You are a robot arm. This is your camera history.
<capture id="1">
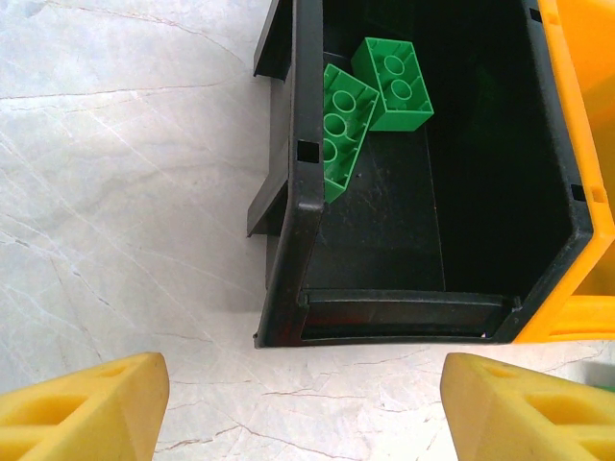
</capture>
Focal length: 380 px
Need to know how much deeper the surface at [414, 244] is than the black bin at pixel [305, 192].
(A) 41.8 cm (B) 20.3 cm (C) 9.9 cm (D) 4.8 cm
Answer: C
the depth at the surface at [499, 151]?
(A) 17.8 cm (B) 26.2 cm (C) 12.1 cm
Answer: A
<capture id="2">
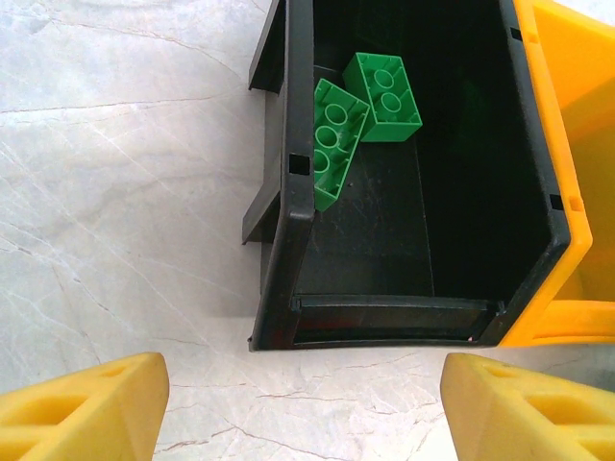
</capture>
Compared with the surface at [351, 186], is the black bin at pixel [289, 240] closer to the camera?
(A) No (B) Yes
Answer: B
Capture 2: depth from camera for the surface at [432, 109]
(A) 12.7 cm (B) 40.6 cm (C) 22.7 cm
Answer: C
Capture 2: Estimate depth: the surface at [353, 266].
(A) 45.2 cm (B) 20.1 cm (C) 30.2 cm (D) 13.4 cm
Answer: B
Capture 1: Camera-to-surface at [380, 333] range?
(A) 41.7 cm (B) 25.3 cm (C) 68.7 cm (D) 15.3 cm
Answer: D
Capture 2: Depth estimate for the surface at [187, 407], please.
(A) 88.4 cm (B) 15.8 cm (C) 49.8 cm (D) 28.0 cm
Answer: B
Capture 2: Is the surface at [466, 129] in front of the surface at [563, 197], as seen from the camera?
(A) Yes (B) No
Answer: B
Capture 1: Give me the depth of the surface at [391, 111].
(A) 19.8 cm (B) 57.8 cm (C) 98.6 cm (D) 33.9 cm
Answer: A
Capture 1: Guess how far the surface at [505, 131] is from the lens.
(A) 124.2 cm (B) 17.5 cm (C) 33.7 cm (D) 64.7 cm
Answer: B
